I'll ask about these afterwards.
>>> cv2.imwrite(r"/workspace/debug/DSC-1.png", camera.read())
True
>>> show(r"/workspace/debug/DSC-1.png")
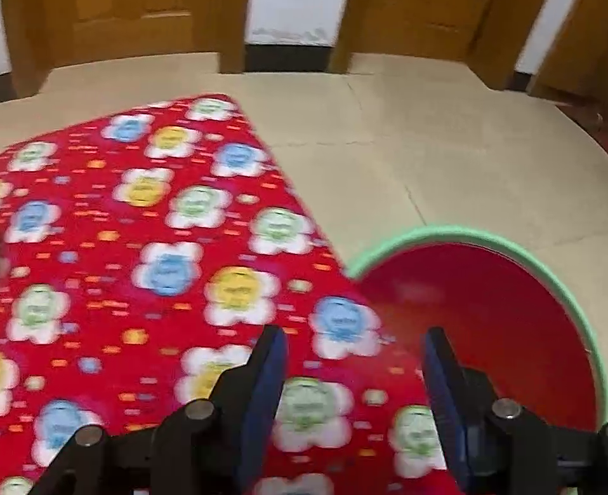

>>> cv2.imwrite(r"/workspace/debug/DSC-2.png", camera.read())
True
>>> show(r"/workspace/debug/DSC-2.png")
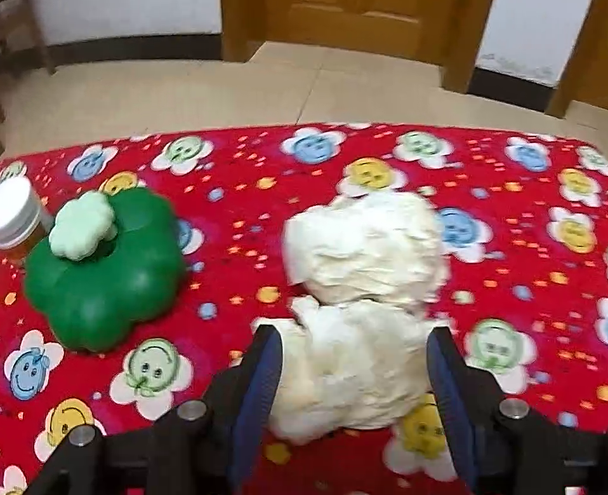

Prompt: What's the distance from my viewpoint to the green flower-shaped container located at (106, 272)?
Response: 16.6 centimeters

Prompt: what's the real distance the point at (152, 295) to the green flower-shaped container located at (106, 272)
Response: 2.5 centimeters

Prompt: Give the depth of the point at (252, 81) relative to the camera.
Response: 135.8 centimeters

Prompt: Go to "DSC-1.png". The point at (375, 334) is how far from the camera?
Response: 20.6 centimeters

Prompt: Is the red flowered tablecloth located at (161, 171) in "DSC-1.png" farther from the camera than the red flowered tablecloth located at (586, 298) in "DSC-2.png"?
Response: Yes

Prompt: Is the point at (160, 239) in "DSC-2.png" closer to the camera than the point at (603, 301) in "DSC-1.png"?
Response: Yes

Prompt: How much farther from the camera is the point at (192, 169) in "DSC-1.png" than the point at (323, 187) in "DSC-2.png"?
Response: 4.4 centimeters

